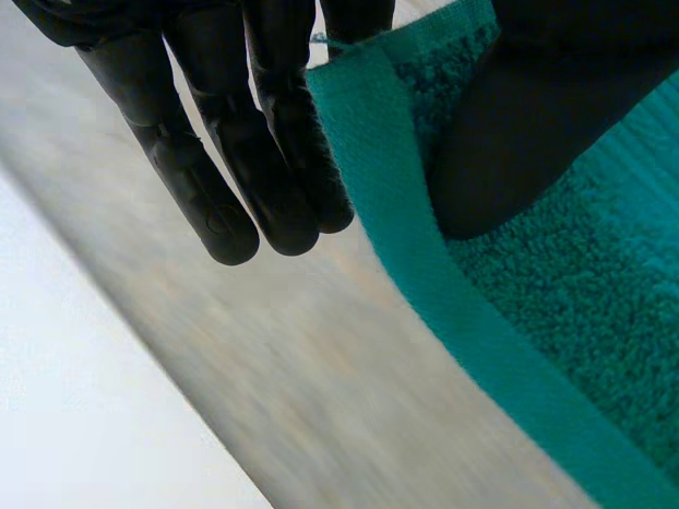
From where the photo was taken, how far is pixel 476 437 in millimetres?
469

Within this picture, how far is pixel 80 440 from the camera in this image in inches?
16.55

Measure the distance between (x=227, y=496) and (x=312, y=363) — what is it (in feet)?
0.528

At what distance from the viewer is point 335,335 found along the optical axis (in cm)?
46.2

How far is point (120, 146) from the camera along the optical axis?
47.2 centimetres

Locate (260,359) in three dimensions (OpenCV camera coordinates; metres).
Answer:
(-0.086, 0.114, 0.463)

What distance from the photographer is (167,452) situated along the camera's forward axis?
0.437 meters

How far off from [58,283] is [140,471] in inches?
8.43

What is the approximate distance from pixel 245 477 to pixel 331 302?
20.7cm

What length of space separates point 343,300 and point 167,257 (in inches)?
7.80

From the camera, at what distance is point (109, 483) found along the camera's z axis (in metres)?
0.417

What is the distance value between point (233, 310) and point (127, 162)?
201 millimetres

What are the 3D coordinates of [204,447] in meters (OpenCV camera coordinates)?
(-0.142, 0.203, 0.447)

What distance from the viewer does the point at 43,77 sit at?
476 mm

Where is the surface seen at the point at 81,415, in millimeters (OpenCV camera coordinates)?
(-260, 162, 426)

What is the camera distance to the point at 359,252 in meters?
0.455

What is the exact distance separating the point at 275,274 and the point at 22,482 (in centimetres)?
30.4

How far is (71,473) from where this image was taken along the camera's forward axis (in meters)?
0.410
